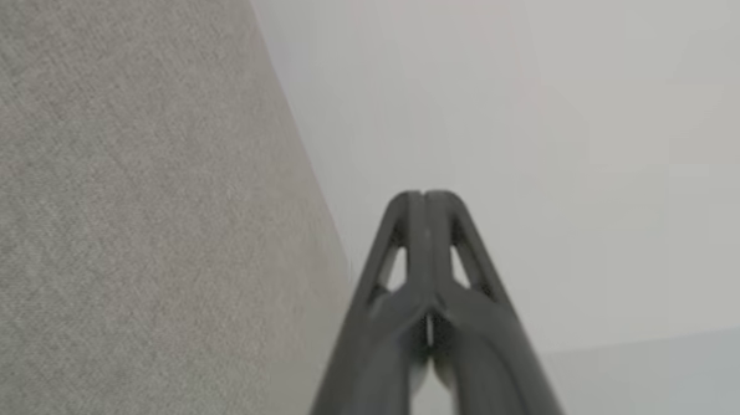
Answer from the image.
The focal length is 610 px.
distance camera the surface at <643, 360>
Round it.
The surface at <643, 360> sits about 83 cm away.
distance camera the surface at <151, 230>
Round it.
The surface at <151, 230> sits about 26 cm away.
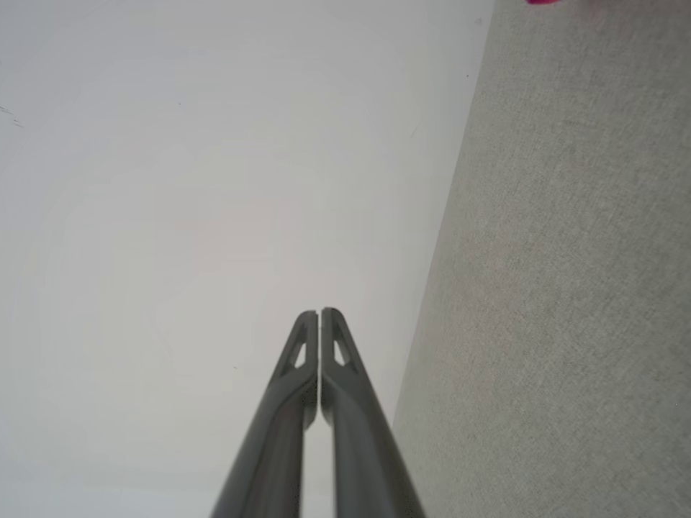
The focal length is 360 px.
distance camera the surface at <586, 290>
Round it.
The surface at <586, 290> sits about 19 cm away.
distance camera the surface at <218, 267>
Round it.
The surface at <218, 267> sits about 57 cm away.
